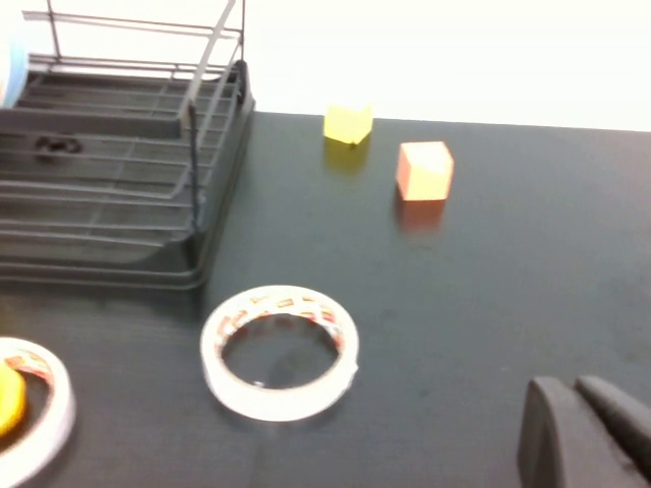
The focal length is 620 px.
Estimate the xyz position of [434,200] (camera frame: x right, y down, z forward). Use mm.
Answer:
(100, -51, 555)

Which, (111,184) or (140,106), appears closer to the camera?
(111,184)

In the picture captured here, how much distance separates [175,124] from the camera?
35.5 centimetres

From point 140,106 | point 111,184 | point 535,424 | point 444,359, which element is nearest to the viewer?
point 535,424

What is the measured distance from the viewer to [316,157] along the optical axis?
595 millimetres

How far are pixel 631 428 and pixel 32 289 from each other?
418 millimetres

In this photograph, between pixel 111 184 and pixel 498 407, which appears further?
pixel 111 184

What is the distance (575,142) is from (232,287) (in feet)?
1.365

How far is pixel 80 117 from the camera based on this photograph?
1.167 ft

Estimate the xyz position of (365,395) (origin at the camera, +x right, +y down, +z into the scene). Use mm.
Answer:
(26, 86, 385)

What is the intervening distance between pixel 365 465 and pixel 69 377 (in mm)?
186

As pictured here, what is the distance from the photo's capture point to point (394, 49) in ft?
2.198

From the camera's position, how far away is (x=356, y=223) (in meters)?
0.520

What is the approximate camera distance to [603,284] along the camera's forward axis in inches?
19.14

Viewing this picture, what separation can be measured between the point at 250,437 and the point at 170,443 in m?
0.045

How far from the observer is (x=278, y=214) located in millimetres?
521

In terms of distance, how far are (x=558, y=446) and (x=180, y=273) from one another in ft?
1.216

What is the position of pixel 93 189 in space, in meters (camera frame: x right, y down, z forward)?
(-0.183, -0.054, 0.494)

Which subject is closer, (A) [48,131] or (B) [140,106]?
(A) [48,131]

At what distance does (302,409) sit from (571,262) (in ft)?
0.880

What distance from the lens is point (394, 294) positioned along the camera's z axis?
18.03 inches

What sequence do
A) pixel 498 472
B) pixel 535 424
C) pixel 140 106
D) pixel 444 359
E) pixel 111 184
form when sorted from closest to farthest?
1. pixel 535 424
2. pixel 498 472
3. pixel 444 359
4. pixel 111 184
5. pixel 140 106

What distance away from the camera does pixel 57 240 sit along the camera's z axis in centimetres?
44.2
